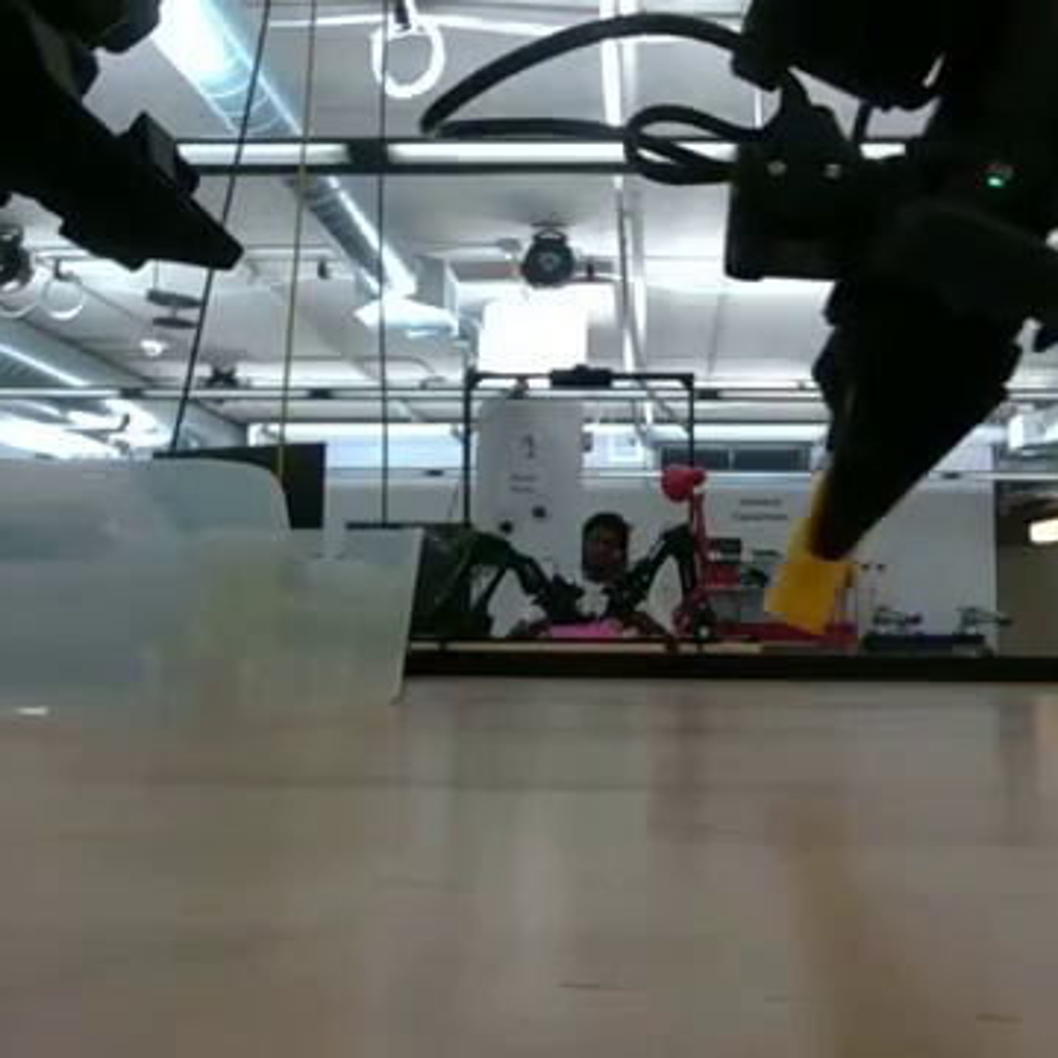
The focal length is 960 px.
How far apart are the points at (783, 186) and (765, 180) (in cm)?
0.6
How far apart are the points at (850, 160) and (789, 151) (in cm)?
2.4
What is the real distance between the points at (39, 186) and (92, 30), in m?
0.10
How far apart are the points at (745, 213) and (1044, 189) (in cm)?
10.0
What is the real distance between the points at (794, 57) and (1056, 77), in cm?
8.8
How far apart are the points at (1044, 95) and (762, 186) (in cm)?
10.0
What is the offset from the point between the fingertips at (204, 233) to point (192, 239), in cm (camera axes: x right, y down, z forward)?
-1.4, -0.4, 2.0
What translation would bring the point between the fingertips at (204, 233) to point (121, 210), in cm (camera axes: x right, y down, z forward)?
-1.8, -0.1, -2.1
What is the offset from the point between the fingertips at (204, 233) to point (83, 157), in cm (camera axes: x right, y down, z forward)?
-2.6, -1.6, -2.9
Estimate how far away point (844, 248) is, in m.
0.34
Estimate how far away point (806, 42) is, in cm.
33.2
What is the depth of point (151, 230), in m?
0.37
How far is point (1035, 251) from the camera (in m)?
0.25
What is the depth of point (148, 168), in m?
0.32
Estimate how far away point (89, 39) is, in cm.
37.6
